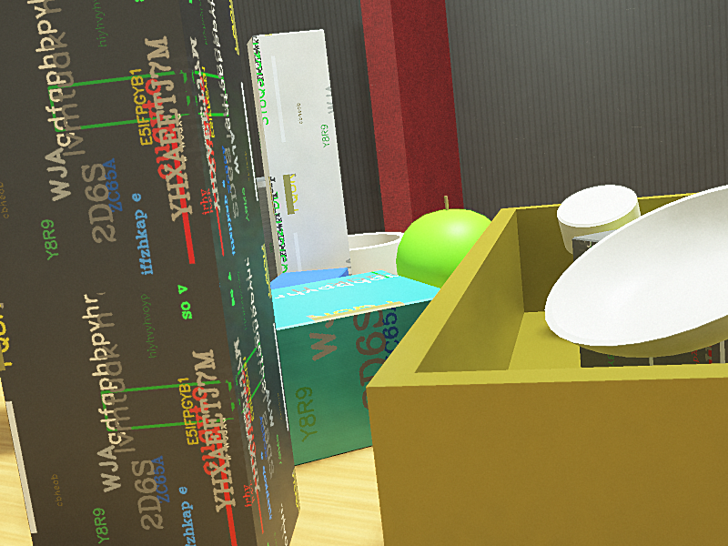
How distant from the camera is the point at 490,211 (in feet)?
9.212

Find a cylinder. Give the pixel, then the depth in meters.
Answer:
(596,212), 0.493 meters

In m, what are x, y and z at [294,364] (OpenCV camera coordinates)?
(-0.030, 0.039, 0.361)

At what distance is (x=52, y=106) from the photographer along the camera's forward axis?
228 millimetres

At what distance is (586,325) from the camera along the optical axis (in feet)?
1.059

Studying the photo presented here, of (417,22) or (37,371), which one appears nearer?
(37,371)

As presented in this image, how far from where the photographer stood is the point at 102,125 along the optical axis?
0.228 meters

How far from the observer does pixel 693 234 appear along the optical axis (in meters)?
0.342

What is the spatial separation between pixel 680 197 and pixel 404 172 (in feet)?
6.343

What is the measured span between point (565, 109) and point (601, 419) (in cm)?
260.9

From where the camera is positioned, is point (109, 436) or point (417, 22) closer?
point (109, 436)

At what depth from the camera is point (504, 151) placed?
9.049ft

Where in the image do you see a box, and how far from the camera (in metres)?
[299, 151], 0.570 metres

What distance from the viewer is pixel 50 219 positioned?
0.768ft

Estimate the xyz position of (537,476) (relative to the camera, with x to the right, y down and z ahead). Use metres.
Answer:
(0.044, 0.052, 0.215)

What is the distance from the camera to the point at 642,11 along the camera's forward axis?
8.462ft

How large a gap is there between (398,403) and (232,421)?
52mm

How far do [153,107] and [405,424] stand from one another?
4.27 inches

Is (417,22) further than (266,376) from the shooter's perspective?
Yes
